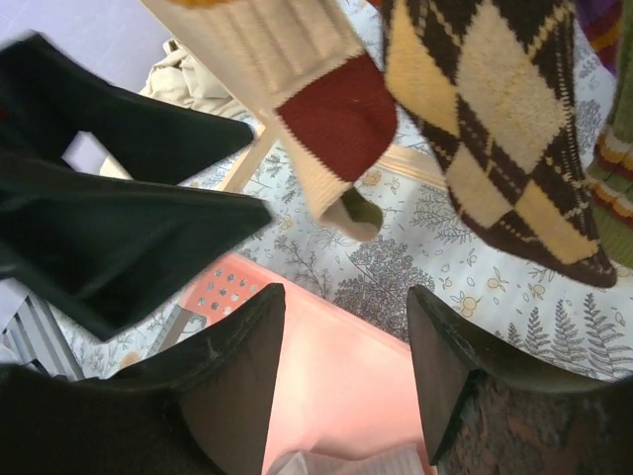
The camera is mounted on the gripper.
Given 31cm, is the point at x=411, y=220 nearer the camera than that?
no
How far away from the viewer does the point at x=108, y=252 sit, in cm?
~17.0cm
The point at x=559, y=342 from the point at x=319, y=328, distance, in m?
~0.197m
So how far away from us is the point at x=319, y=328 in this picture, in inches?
~15.4in
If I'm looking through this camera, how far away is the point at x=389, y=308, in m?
~0.366m
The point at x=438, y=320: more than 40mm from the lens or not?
yes
